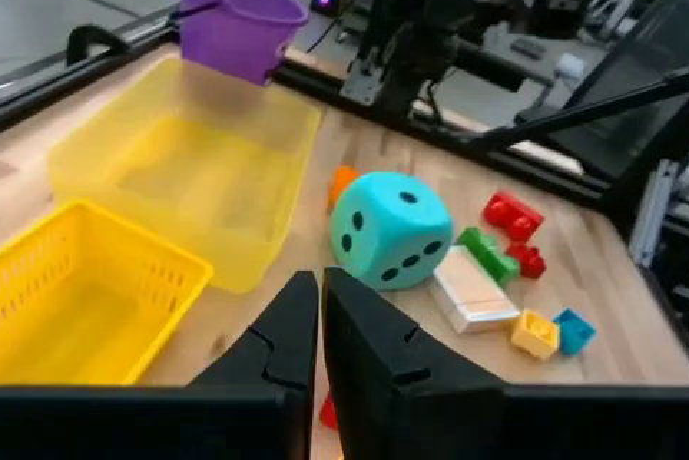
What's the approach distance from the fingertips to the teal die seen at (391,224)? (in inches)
The teal die seen at (391,224) is 9.8 in ahead.
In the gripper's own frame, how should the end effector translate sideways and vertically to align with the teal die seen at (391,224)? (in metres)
The sideways and vertical offset from the gripper's axis to the teal die seen at (391,224) is 0.082 m to the right and 0.085 m down.
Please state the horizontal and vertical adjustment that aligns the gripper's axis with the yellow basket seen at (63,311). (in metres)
In the end effector's frame, pointing the fingers straight at the yellow basket seen at (63,311) calls for a shift of 0.157 m to the left and 0.121 m down.
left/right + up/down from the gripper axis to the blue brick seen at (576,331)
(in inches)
The sideways and vertical offset from the gripper's axis to the blue brick seen at (576,331) is 10.5 in to the right and 7.8 in down.
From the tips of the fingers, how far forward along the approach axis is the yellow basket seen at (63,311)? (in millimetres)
Around 177 mm forward.
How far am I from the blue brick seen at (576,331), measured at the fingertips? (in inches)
The gap is 16.8 in.
